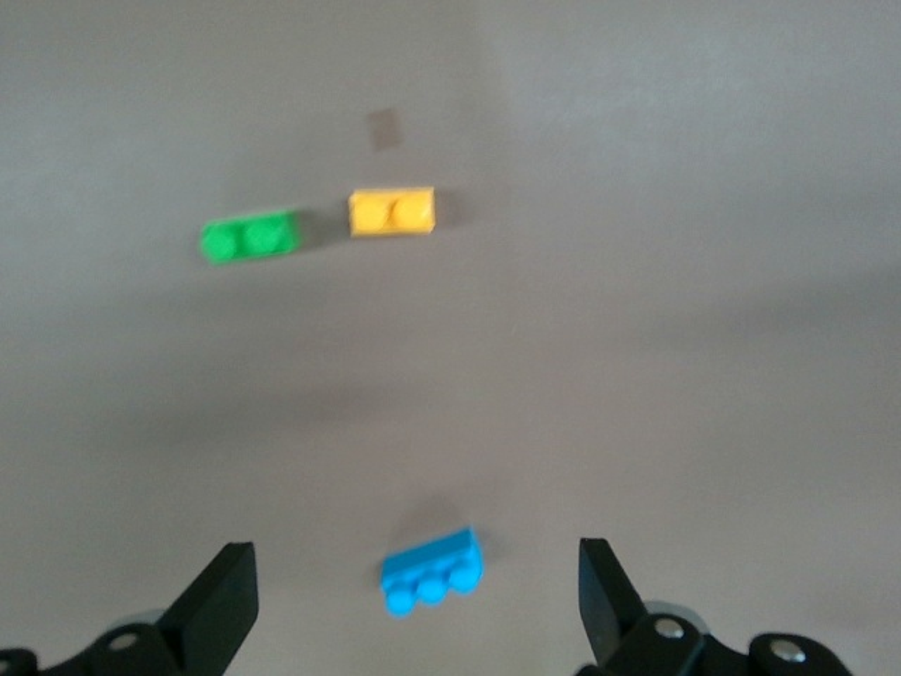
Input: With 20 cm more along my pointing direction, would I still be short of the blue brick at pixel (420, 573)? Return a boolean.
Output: True
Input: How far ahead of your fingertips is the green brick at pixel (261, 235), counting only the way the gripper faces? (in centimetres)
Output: 25.2 cm.
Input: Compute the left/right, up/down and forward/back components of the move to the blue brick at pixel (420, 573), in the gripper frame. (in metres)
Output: Left 0.023 m, down 0.182 m and forward 0.329 m.
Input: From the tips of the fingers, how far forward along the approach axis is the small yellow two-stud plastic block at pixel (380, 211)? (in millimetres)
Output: 261 mm.
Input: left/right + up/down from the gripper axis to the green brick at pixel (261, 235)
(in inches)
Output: Left 5.3 in and up 4.8 in.
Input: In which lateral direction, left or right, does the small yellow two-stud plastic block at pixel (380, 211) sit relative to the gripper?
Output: Left.
